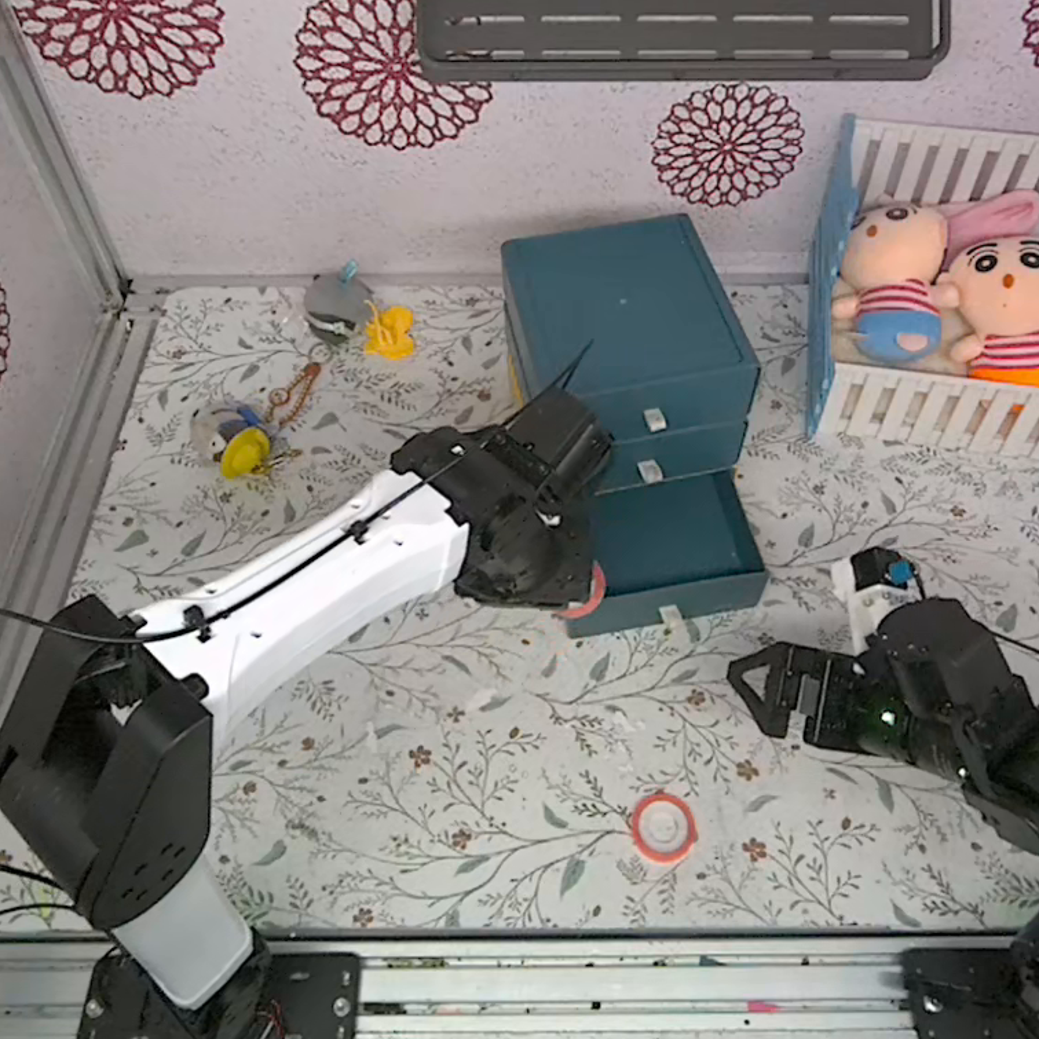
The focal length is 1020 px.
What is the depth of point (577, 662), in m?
0.936
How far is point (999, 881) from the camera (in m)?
0.818
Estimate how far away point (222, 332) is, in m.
1.206
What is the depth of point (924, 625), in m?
0.638
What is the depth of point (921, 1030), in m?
0.745
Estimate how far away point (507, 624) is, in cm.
95.3
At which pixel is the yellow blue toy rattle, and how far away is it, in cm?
(292, 403), 111.9 cm
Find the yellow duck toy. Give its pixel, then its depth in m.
(391, 335), 1.167 m
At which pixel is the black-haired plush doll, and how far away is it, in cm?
(1010, 284), 102.6 cm
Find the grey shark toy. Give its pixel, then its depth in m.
(336, 306), 1.146 m
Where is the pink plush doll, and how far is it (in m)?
(893, 300), 1.061 m
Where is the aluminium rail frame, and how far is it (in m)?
(569, 1024), 0.752 m
